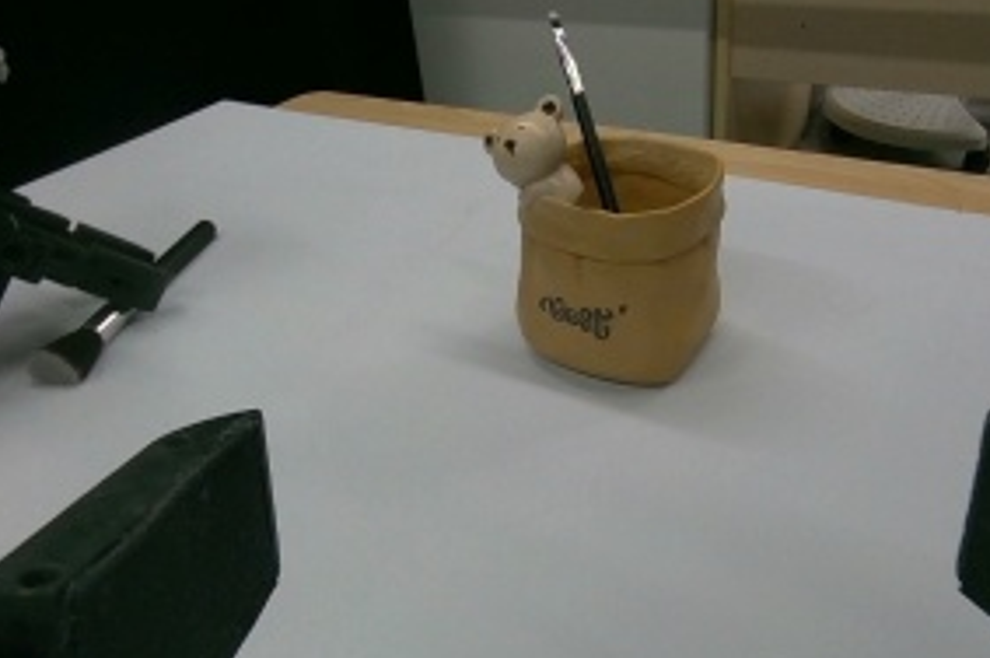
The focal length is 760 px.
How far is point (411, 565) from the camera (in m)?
0.248
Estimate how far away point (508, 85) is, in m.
1.715
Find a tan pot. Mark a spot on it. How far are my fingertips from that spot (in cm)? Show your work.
Where the fingertips would meet: at (607, 436), depth ≈ 11.2 cm
Tan pot: at (617, 271), depth ≈ 27.3 cm
Ahead = object depth − fingertip depth = 27.3 − 11.2 = 16.1 cm
Right of the fingertips ≈ 1.6 cm
Down from the fingertips ≈ -5.0 cm
Total distance = √(ahead² + right² + down²) = √(16.1² + 1.6² + (-5.0)²) = 16.9 cm
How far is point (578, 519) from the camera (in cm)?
25.5
